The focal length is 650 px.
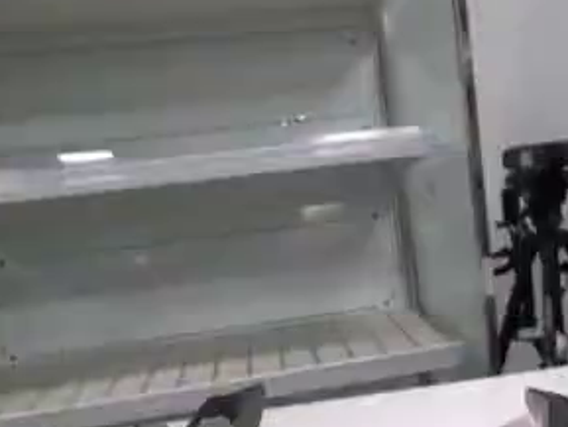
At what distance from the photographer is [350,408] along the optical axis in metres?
0.67

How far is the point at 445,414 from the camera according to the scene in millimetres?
615

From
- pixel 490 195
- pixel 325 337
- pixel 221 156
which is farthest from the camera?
pixel 490 195

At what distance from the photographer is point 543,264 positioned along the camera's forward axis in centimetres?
123.0

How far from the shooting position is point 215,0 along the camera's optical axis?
1363 mm

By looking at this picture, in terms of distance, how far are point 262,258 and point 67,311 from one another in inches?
16.57

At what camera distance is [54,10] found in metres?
1.33

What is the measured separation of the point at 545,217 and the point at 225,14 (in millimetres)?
803

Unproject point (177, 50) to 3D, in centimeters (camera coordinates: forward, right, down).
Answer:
(146.0, -22.5, -35.2)

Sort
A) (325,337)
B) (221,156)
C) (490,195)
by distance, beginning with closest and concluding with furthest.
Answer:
(221,156), (325,337), (490,195)

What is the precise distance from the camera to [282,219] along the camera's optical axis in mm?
1436

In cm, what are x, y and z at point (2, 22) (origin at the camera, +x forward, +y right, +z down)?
(137.6, -55.3, -37.7)

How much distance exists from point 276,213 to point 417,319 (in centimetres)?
38.6

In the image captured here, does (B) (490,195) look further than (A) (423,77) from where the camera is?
Yes

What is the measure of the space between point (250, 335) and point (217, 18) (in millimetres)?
686

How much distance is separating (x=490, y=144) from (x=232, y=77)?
701 millimetres

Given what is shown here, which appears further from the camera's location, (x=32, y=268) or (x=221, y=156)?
(x=32, y=268)

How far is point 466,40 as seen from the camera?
0.97 metres

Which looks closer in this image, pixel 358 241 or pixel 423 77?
pixel 423 77

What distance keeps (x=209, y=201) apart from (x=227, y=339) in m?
0.30

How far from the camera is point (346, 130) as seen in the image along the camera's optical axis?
148.1cm

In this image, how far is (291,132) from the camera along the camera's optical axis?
147.0cm

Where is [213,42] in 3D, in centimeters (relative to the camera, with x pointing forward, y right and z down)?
(146.6, -14.9, -37.3)
